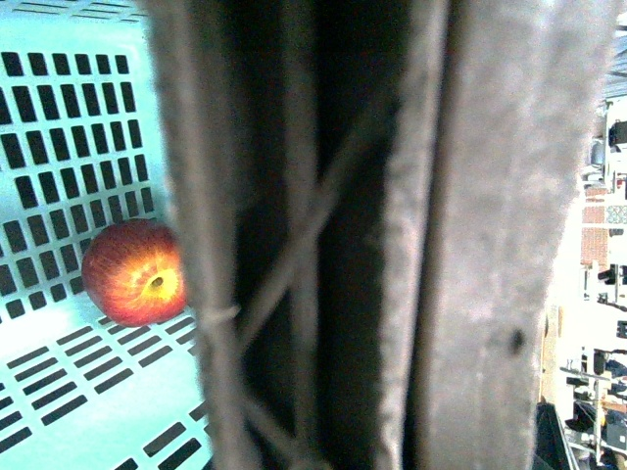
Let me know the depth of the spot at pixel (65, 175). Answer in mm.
Somewhere near 257 mm.
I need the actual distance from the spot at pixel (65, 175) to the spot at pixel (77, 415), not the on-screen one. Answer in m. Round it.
Looks like 0.15 m.
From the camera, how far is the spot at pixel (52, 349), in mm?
Roughly 267 mm from the viewpoint.
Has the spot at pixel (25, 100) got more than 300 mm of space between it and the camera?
No.
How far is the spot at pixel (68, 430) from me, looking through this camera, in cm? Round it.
The camera is 22 cm from the spot at pixel (68, 430).
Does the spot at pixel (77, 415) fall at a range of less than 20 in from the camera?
Yes.
